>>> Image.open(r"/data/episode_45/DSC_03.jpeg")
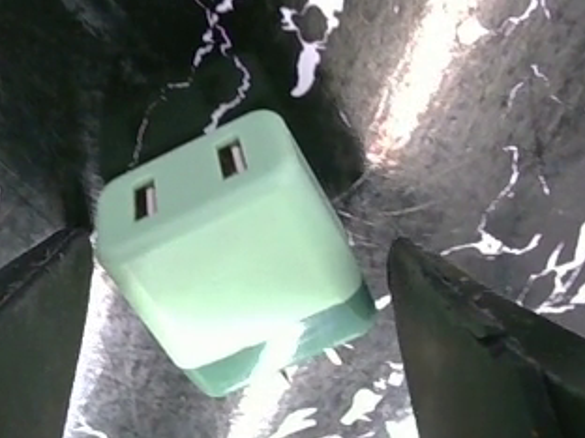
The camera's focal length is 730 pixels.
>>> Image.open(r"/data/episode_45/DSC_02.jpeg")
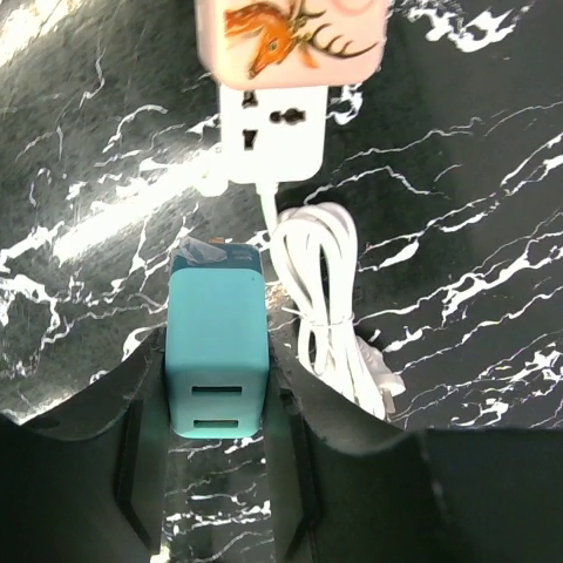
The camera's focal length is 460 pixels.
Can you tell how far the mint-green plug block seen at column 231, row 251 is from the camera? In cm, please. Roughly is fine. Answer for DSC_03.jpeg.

13 centimeters.

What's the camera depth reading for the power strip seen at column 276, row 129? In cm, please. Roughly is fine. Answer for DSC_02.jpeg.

21 centimeters.

